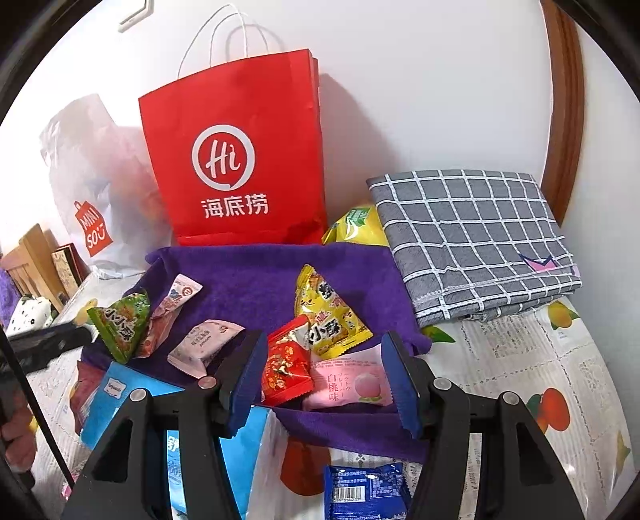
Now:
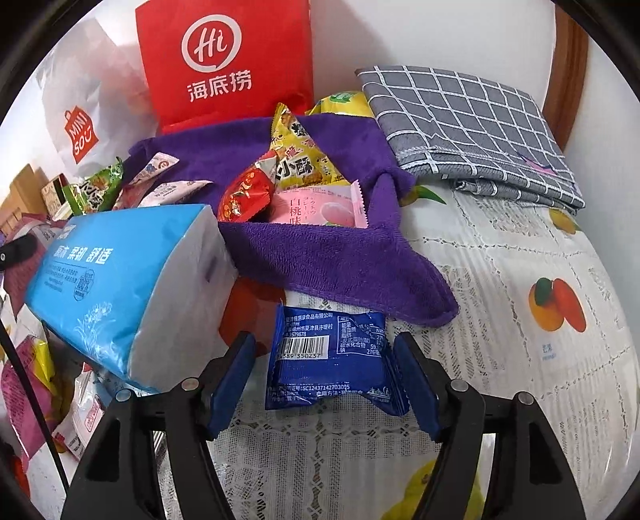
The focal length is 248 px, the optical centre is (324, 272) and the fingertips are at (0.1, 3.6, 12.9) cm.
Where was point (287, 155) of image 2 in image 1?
[318, 321]
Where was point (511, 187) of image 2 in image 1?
[513, 305]
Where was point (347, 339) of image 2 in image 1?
[377, 488]
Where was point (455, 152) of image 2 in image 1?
[464, 287]
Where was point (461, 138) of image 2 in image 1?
[470, 259]
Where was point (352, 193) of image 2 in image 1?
[376, 356]
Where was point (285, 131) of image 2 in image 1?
[314, 295]
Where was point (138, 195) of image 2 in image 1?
[167, 324]
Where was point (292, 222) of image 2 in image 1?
[332, 404]
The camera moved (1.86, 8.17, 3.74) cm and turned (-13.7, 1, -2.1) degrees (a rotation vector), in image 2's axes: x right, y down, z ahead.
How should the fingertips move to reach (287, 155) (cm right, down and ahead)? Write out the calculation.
Match in image 1: (318, 321)
Lens distortion: too large to triangulate
Estimated depth ≈ 17.7 cm
Right of the camera ≈ -2.9 cm
Down from the camera ≈ -9.1 cm
From the fingertips = (right, down, depth) - fingertips = (-2.9, -9.1, 17.7) - (0.1, 3.6, 12.9) = (-3.0, -12.7, 4.8) cm
Would the fingertips close on that exact spot? no
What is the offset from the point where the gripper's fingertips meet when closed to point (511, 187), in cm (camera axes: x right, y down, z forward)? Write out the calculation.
Match in image 1: (513, 305)
Lens distortion: too large to triangulate
Estimated depth ≈ 19.6 cm
Right of the camera ≈ 19.8 cm
Down from the camera ≈ -9.1 cm
From the fingertips = (right, down, depth) - fingertips = (19.8, -9.1, 19.6) - (0.1, 3.6, 12.9) = (19.7, -12.7, 6.7) cm
Would the fingertips close on that exact spot? no
